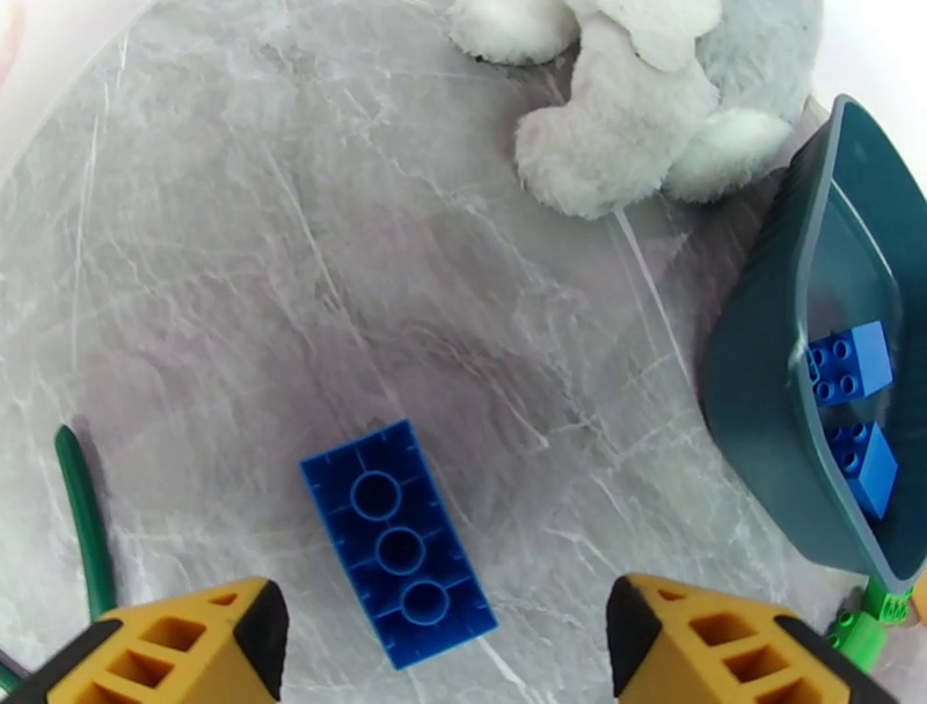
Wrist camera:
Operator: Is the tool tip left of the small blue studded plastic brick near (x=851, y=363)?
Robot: yes
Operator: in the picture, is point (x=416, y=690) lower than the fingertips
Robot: yes
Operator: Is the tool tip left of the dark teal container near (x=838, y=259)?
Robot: yes
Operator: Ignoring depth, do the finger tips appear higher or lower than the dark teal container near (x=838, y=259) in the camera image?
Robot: lower
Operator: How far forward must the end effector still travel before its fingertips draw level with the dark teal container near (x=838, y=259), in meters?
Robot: 0.152 m
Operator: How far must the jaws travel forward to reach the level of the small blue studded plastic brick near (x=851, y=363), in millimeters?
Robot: 82 mm
